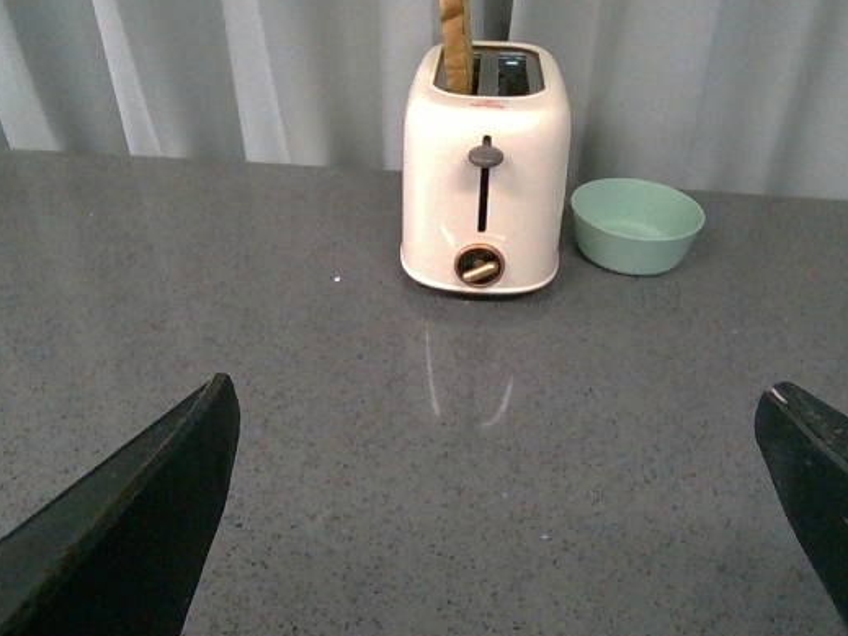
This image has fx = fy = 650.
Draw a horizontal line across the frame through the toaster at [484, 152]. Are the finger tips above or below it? below
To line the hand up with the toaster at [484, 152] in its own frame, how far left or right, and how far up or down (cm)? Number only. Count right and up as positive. (2.7, -9.0)
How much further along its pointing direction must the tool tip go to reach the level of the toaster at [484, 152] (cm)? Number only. 35.2
